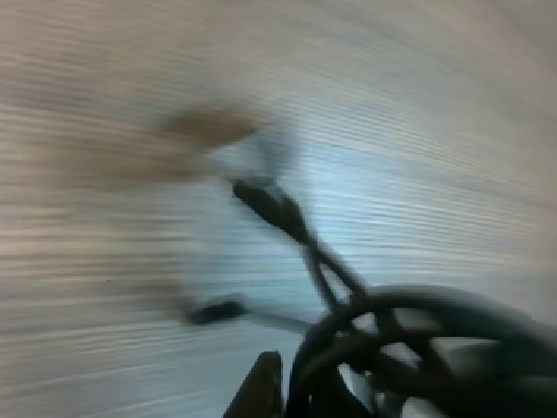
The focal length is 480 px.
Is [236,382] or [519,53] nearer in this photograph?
[236,382]

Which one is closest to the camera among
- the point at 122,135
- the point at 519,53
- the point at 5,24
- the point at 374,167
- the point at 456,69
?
the point at 5,24

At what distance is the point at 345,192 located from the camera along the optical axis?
0.215 metres

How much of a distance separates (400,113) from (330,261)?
7.9 cm

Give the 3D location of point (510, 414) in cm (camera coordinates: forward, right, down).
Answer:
(7.7, 3.9, 3.4)

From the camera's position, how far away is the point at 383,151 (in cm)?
22.5

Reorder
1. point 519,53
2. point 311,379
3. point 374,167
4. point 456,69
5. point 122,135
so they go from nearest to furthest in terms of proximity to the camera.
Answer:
1. point 311,379
2. point 122,135
3. point 374,167
4. point 456,69
5. point 519,53

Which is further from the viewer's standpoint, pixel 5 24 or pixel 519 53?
pixel 519 53

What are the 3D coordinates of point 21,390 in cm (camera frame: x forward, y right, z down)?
(14.7, -7.8, 5.5)

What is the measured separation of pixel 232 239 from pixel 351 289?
2.99 inches

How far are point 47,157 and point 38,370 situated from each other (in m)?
0.066

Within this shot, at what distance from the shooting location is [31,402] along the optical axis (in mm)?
149

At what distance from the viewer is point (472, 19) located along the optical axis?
0.249 m

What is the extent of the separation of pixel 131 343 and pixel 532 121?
0.932 ft

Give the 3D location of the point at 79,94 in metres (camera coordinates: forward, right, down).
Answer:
(0.141, -0.058, -0.033)

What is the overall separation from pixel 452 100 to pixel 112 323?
0.199 meters

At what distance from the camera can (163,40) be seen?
0.500ft

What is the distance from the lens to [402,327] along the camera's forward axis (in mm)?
83

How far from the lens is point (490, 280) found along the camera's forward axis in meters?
0.316

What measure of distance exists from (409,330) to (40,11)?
12.5 cm

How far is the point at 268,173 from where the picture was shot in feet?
0.613

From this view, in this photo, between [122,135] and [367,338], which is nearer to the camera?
[367,338]

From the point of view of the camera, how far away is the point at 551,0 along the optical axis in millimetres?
296
